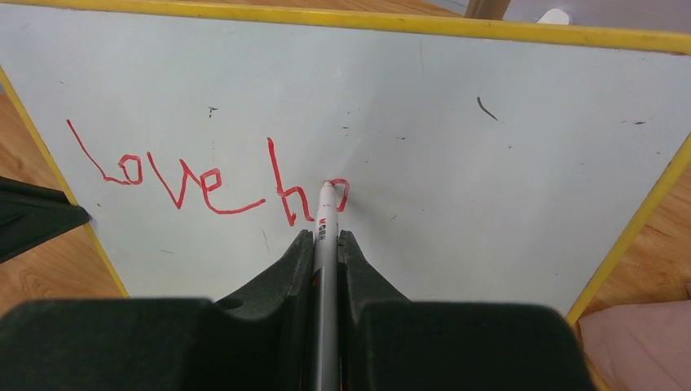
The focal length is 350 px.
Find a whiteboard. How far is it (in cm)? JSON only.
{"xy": [499, 187], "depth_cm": 16.3}
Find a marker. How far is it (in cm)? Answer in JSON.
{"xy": [324, 366], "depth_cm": 8.3}
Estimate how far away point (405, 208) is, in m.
0.184
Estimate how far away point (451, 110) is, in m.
0.149
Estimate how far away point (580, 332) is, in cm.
30.8
